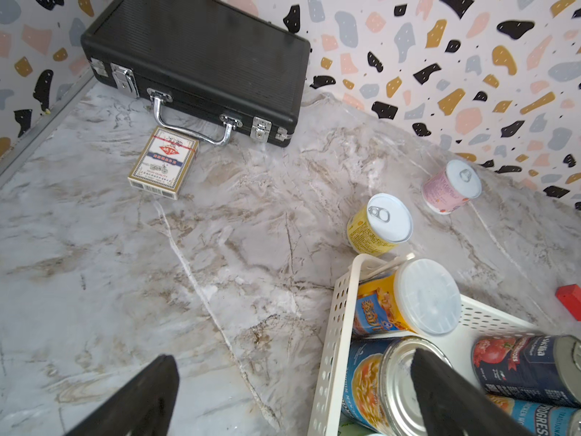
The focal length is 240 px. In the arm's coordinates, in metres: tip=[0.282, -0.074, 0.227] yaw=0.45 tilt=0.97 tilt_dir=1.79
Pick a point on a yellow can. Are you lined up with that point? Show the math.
Yellow can: at (380, 222)
Going straight down, the gripper lands at: (235, 360)
Offset right in the image ≈ 0.176 m
Offset up in the image ≈ 0.159 m
Image right, in the arm's axes = (cos(yaw), sin(yaw)) = (cos(0.45), sin(0.45)) = (0.900, 0.435)
Image up, in the arm's axes = (-sin(yaw), cos(yaw)) = (-0.435, 0.900)
Move = offset right × image right + offset up × image up = 0.176 × (0.900, 0.435) + 0.159 × (-0.435, 0.900) = (0.089, 0.220) m
Target = tip + move = (0.282, -0.074) + (0.089, 0.220) = (0.371, 0.146) m
Length of the move = √(0.089² + 0.220²) = 0.237 m
Lined up (within 0.02 m)? 0.237 ≥ 0.02, so no
